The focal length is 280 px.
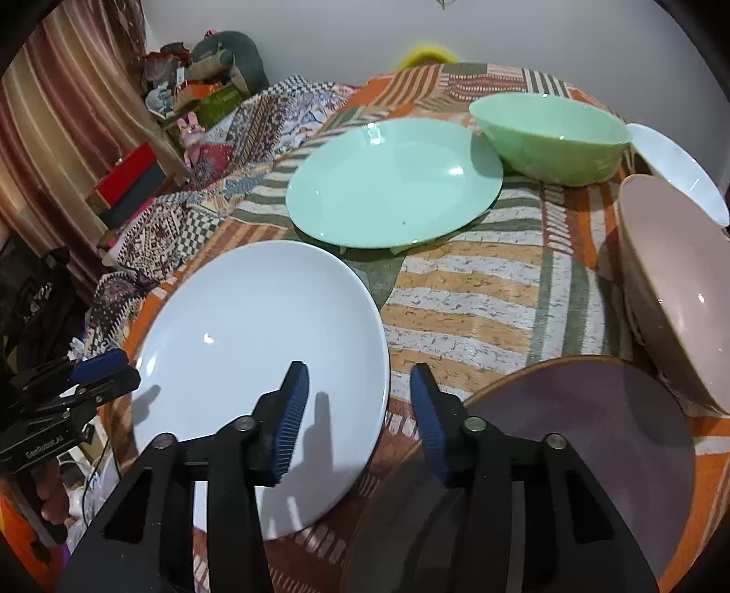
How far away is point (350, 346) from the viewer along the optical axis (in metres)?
0.142

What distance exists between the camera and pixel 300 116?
650 millimetres

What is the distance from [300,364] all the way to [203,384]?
10.1 centimetres

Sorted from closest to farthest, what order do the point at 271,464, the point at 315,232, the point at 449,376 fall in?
the point at 271,464, the point at 449,376, the point at 315,232

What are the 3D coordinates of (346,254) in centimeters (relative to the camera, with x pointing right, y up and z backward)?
(-0.7, 3.3, -18.9)

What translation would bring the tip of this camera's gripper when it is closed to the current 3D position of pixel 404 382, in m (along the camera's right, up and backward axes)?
(0.022, -0.002, -0.003)

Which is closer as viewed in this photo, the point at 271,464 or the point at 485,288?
the point at 271,464

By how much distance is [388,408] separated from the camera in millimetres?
128

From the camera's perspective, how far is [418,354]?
136 mm

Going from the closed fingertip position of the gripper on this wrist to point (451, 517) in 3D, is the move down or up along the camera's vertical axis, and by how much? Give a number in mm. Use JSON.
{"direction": "down", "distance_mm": 55}

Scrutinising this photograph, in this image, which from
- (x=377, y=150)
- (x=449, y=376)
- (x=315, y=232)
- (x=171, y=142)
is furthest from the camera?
(x=171, y=142)

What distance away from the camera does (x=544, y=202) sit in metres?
0.153

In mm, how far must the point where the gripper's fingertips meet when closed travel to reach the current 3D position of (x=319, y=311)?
50

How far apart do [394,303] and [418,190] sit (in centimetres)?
10.8

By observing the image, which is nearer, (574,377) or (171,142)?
(574,377)

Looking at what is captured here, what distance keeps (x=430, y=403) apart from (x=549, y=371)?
0.059 m

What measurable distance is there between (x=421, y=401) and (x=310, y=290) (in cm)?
9.8

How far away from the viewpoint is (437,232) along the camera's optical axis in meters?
0.167

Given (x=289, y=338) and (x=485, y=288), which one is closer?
(x=485, y=288)

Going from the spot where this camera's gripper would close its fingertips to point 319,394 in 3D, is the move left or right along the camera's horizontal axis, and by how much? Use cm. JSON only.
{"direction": "left", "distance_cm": 2.0}

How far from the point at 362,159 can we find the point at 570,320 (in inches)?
8.90

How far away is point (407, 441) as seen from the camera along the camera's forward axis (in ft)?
0.383

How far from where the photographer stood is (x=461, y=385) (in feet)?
0.397

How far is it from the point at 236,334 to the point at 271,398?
0.345 feet

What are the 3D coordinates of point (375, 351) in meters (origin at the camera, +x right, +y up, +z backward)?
(0.009, -0.023, -0.134)

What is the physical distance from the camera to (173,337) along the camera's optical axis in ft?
0.612

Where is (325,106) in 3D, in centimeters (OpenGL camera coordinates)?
(-8.2, 52.2, -61.2)
